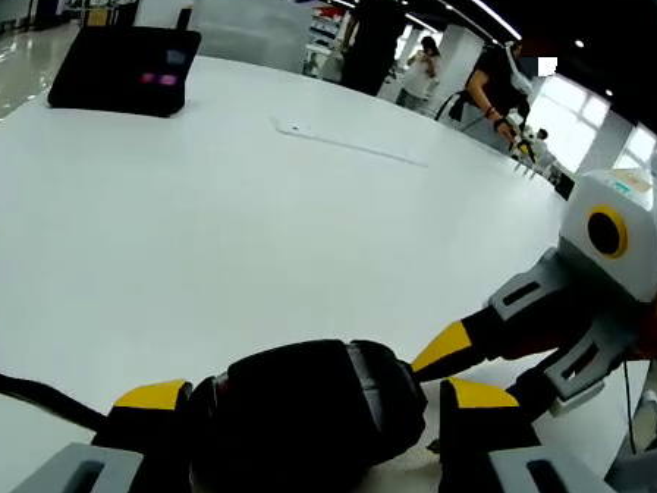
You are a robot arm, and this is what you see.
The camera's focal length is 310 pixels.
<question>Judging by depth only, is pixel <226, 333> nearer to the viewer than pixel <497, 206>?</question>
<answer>yes</answer>
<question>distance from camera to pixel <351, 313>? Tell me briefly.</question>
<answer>Roughly 224 mm from the viewpoint.</answer>
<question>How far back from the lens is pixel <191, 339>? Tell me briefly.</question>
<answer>The camera is 162 mm from pixel <191, 339>.</answer>
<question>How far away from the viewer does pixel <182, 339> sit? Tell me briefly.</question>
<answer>The camera is 160 mm from pixel <182, 339>.</answer>
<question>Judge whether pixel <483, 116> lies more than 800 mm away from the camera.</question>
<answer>yes</answer>
